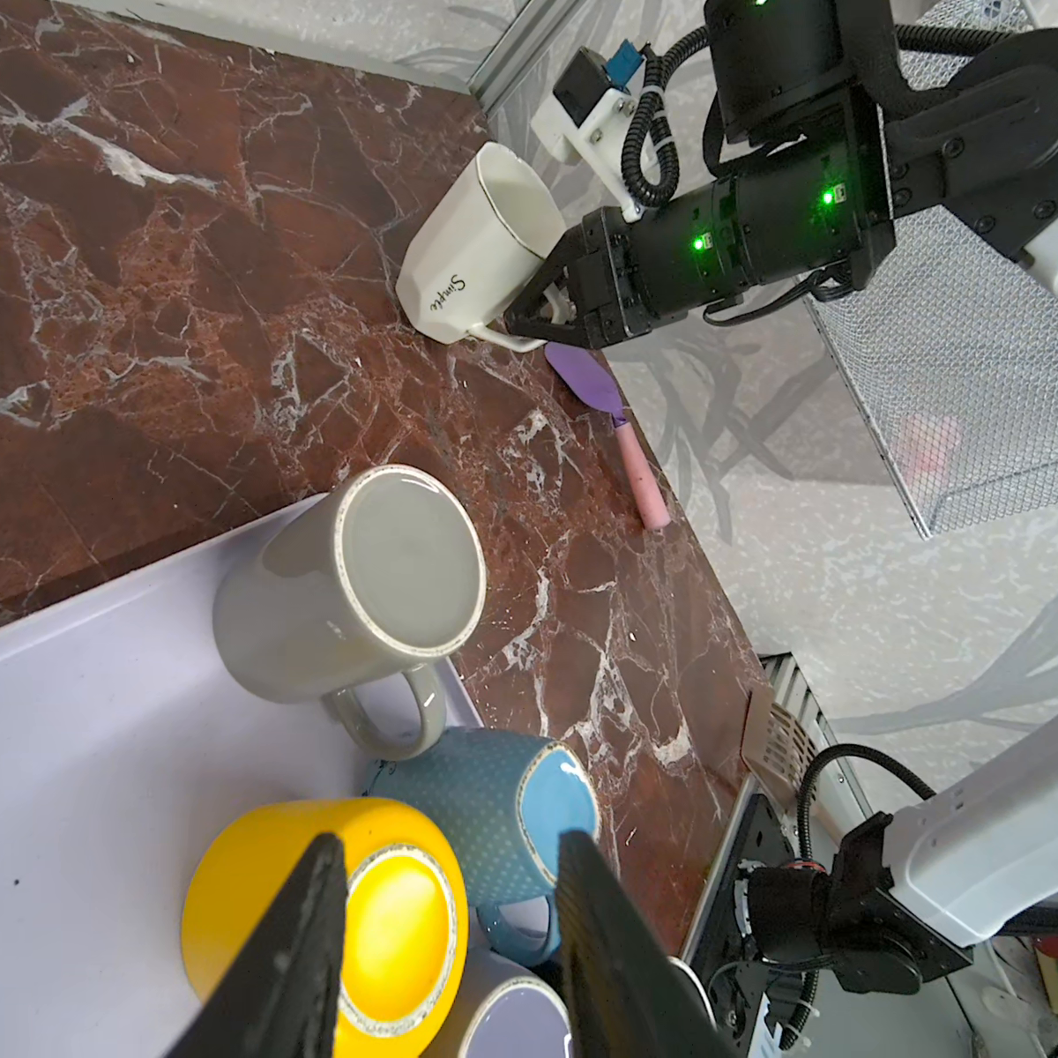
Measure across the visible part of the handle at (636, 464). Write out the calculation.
Real span ≈ 10.4 cm
Edges: (621, 423), (660, 528)
Apparent span = √((660 - 621)² + (528 - 423)²) = 112 px
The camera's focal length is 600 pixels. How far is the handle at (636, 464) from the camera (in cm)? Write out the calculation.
Distance from the camera = focal length · real span / apparent span = 600 · 10.4 / 112 = 55.7 cm
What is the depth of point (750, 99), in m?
0.275
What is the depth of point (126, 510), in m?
0.284
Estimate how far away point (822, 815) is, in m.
0.634
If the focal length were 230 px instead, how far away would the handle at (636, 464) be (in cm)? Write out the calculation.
Distance from the camera = focal length · real span / apparent span = 230 · 10.4 / 112 = 21.4 cm
